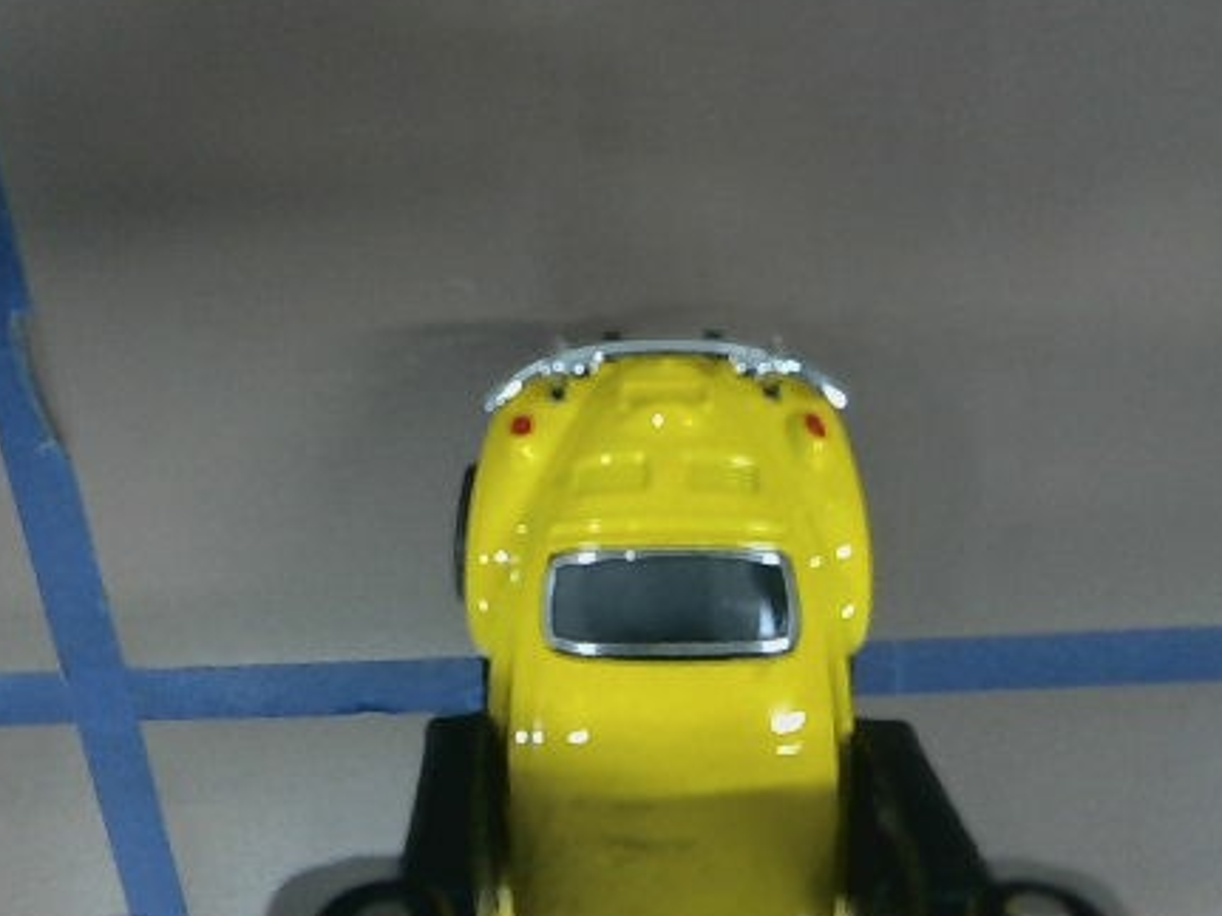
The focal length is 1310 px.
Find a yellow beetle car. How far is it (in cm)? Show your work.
Position in the image: (659, 543)
Opposite edges: (489, 670), (849, 670)
Apparent size = 849 - 489 = 360 px
True size ≈ 3.9 cm
Distance = focal length × true size / apparent size = 1310 × 3.9 / 360 = 14.2 cm
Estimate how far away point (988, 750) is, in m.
0.20
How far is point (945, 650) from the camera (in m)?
0.20
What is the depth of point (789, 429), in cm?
14.9
